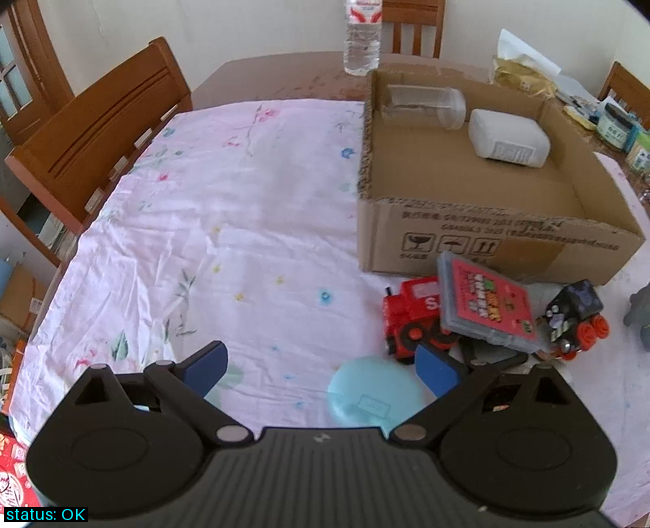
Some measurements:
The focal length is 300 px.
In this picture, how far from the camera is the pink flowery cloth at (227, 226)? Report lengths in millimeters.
263 millimetres
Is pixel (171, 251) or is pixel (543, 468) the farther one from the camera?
pixel (171, 251)
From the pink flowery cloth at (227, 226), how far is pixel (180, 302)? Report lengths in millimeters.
82 millimetres
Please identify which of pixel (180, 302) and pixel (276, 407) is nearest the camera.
pixel (276, 407)
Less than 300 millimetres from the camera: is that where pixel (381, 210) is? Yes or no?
yes
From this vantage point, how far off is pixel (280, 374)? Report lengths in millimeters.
194 millimetres
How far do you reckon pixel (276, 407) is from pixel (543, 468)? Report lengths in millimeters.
168 millimetres
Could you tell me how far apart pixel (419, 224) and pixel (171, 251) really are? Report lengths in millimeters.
212 millimetres
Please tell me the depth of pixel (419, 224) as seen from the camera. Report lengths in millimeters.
174 millimetres
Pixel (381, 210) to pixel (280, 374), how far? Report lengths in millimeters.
123 millimetres
